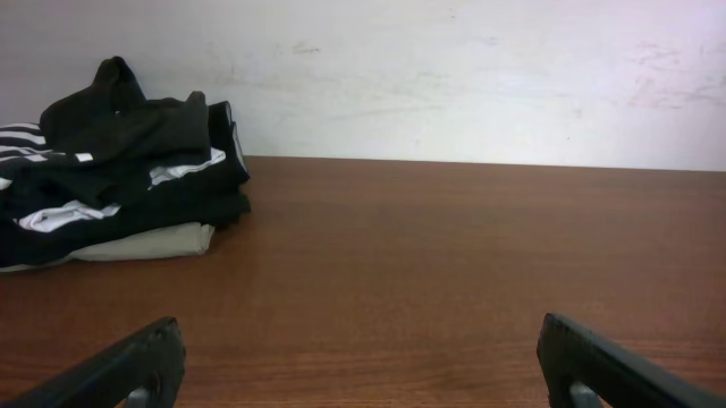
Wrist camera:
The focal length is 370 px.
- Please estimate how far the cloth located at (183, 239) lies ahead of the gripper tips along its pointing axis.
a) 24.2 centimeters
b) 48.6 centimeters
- a) 24.2 centimeters
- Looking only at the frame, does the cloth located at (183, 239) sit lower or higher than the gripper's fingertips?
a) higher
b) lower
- a) higher
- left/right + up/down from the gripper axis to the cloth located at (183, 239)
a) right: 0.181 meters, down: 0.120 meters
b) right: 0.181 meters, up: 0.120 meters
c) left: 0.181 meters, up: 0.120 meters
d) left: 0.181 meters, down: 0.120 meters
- d) left: 0.181 meters, down: 0.120 meters
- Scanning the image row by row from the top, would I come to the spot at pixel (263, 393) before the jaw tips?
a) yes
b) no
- b) no
